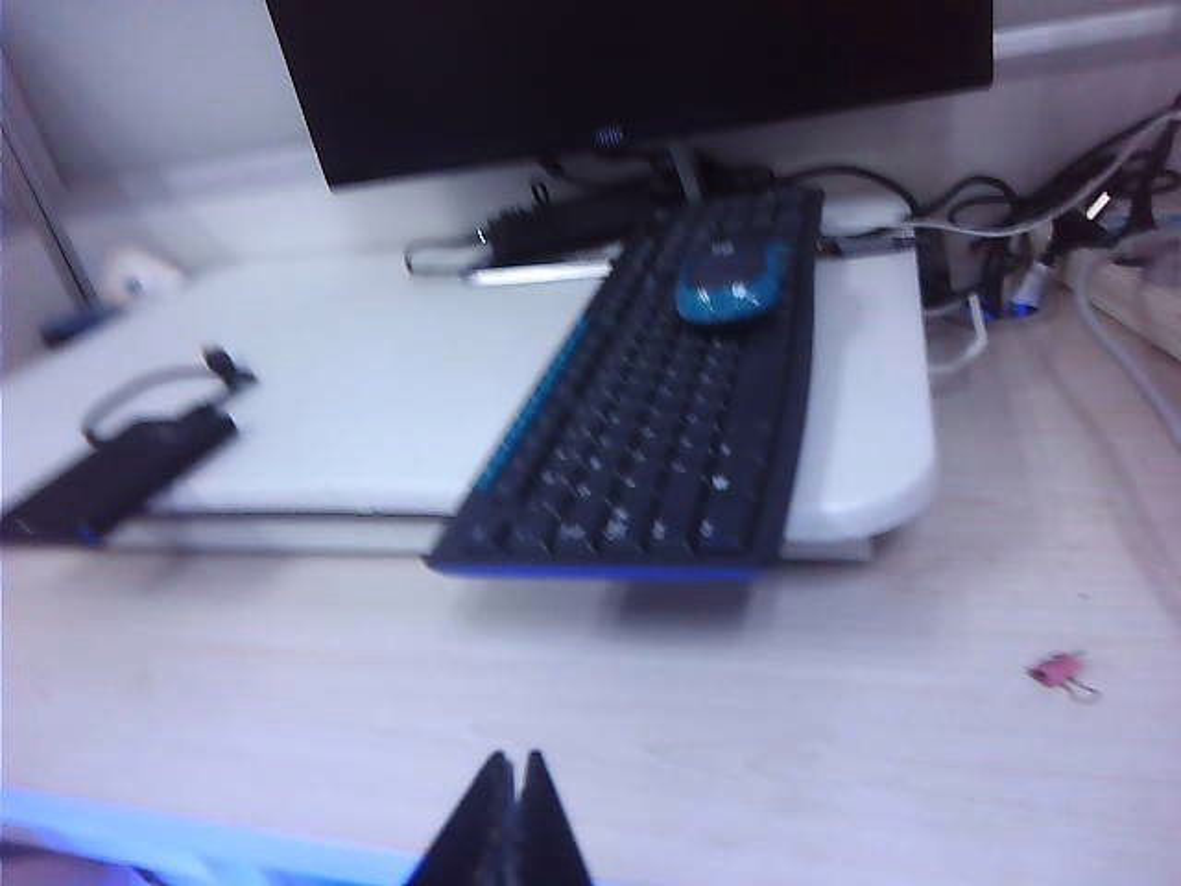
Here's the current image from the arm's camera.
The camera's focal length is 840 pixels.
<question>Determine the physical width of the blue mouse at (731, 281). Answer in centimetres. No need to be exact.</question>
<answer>about 5 cm</answer>
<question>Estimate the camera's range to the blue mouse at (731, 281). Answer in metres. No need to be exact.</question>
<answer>about 0.43 m</answer>
